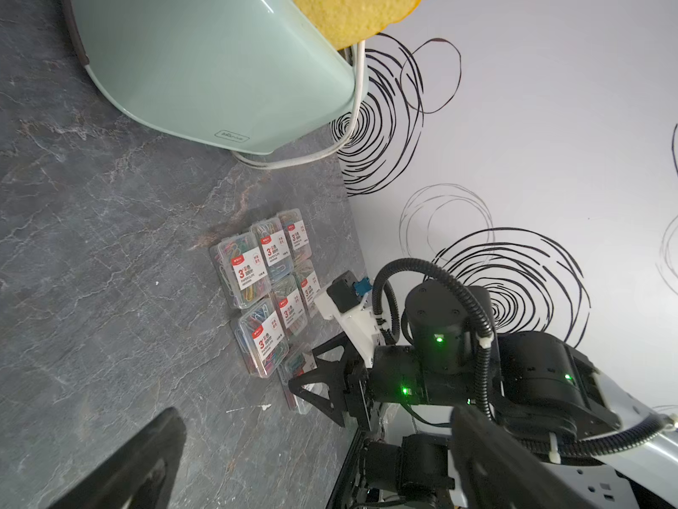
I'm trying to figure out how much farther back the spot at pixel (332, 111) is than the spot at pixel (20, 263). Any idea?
roughly 13.9 cm
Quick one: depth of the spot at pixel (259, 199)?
roughly 37.2 cm
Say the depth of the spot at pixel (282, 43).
roughly 19.3 cm
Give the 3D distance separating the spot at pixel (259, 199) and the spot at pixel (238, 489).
roughly 30.4 cm
